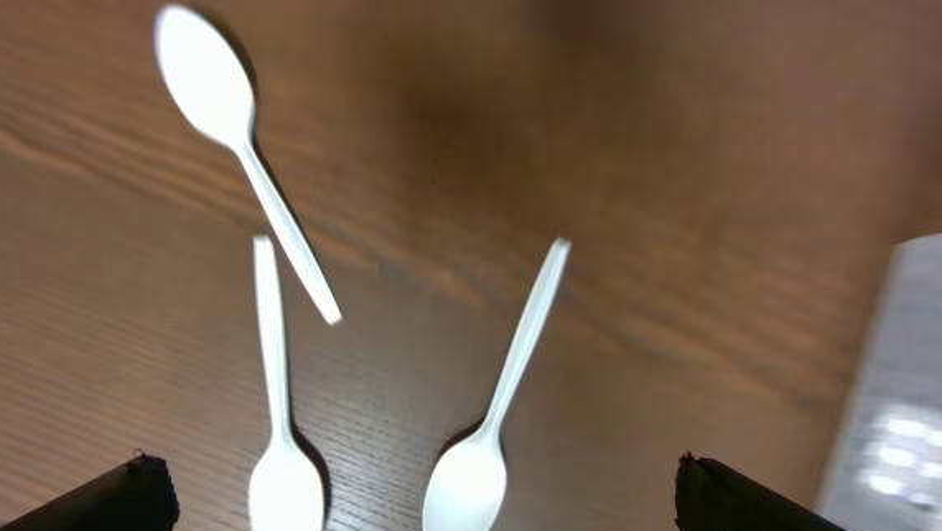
the white plastic spoon at pixel (468,480) camera depth (centimetres) = 27.0
sideways offset of the white plastic spoon at pixel (468,480) from fingertips (centimetres; count right as positive) = +2.5
